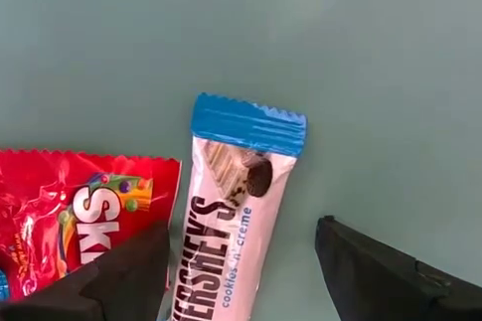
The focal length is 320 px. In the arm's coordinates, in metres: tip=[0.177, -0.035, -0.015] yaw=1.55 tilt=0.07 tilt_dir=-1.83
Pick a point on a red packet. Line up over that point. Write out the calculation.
Red packet: pixel (72, 202)
Where the gripper would land: (245, 233)
Offset right in the image ~ -0.058 m
Offset up in the image ~ 0.012 m
Image right, in the arm's axes = (cos(yaw), sin(yaw)) = (cos(1.55), sin(1.55)) = (0.021, 1.000)
Image up, in the arm's axes = (-sin(yaw), cos(yaw)) = (-1.000, 0.021)
Move = offset right * image right + offset up * image up = -0.058 * (0.021, 1.000) + 0.012 * (-1.000, 0.021) = (-0.013, -0.058) m
Target = tip + move = (0.177, -0.035) + (-0.013, -0.058) = (0.164, -0.093) m
Length of the move = sqrt((-0.013)**2 + (-0.058)**2) = 0.059 m
Lined up to begin with (within 0.02 m)? 0.059 >= 0.02, so no
